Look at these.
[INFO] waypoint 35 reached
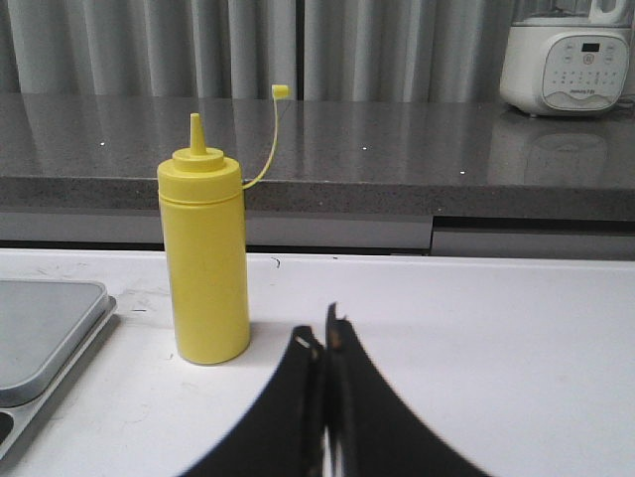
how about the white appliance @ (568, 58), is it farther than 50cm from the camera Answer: Yes.
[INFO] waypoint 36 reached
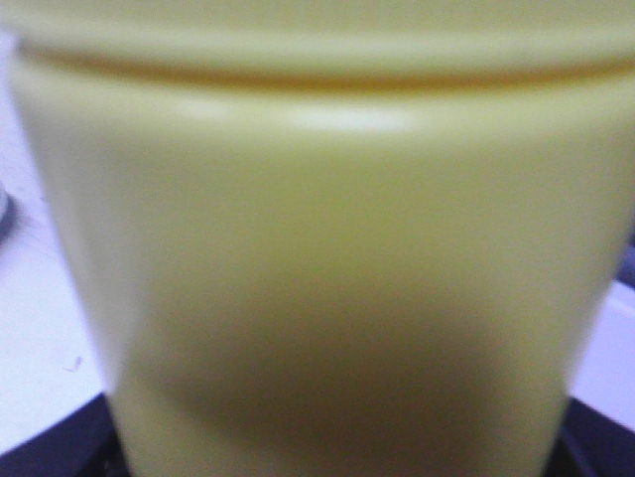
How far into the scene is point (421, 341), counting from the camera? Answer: 10cm.
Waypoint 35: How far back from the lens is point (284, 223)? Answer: 60cm.
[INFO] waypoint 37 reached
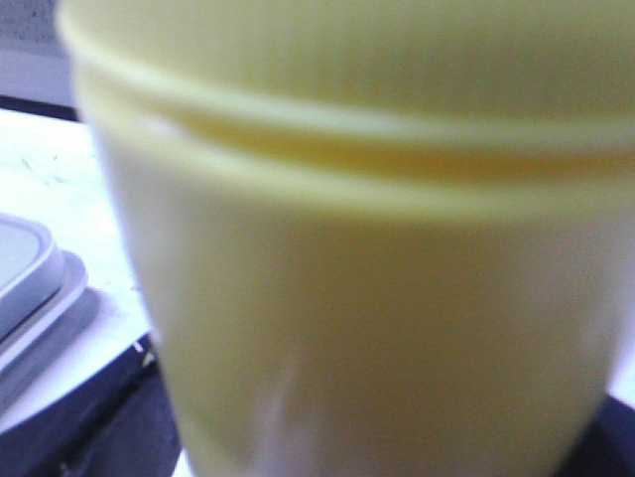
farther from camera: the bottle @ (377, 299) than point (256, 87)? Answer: No.
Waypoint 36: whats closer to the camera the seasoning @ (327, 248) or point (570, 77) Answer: The seasoning @ (327, 248).
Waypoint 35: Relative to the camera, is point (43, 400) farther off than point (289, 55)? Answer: No.
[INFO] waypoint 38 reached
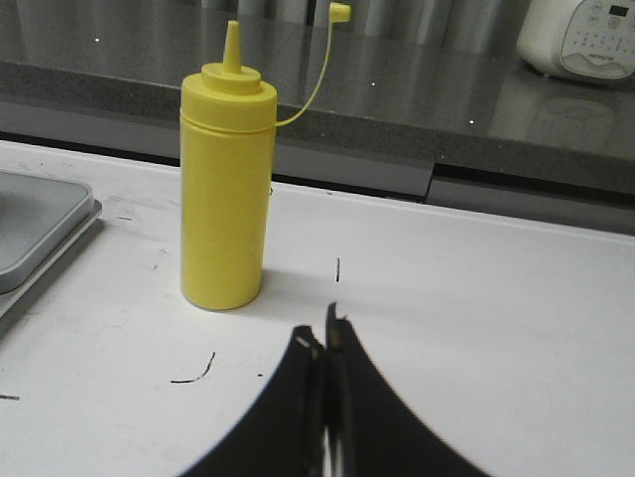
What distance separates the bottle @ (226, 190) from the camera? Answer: 32cm.
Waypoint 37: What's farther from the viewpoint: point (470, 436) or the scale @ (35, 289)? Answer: The scale @ (35, 289).
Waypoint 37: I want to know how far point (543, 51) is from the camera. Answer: 21cm.
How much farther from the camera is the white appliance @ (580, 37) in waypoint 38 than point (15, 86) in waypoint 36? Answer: 64cm.
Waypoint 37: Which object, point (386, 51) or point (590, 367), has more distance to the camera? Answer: Point (386, 51).
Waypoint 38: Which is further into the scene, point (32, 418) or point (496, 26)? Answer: Point (496, 26).
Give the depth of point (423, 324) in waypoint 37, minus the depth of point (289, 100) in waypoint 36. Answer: -3cm.
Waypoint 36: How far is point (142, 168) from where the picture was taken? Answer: 14cm.
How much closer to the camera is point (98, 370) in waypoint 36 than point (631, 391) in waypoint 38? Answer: 21cm.
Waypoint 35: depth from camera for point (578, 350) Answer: 43cm.
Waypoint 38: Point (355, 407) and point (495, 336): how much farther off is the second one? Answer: 32cm.
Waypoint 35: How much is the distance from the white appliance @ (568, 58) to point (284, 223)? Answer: 63cm.
